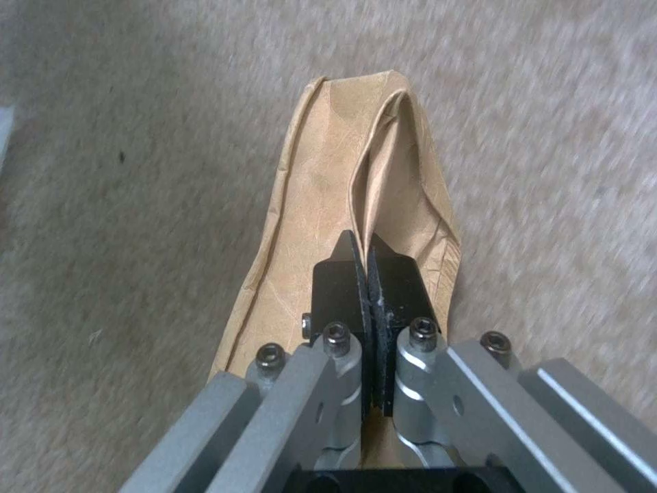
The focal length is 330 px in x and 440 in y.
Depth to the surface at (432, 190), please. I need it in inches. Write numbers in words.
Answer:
six inches
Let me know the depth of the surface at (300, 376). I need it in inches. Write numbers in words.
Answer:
three inches
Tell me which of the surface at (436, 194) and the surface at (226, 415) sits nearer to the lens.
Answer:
the surface at (226, 415)
